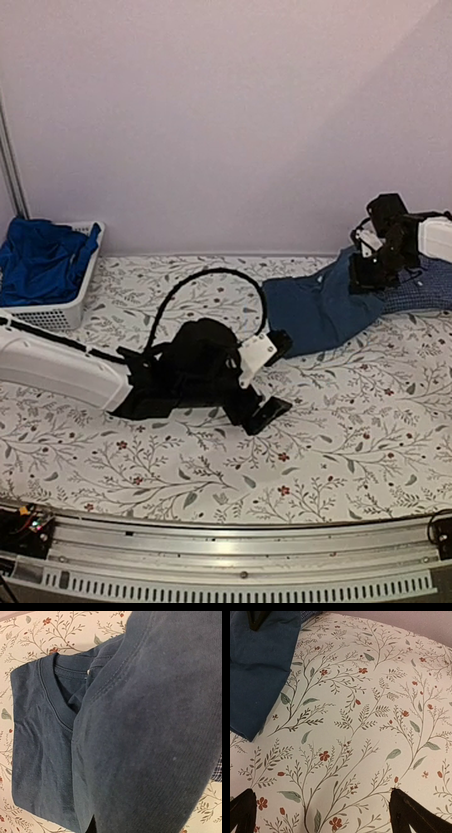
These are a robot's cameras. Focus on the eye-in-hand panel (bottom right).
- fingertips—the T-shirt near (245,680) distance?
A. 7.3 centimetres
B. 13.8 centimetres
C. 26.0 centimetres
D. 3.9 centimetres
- C
